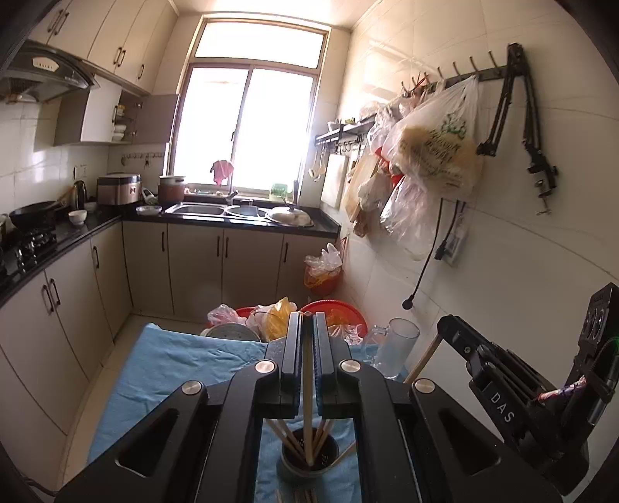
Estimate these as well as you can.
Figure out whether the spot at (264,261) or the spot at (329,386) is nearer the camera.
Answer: the spot at (329,386)
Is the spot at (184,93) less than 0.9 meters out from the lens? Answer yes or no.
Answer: no
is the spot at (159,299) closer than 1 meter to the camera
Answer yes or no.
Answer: no
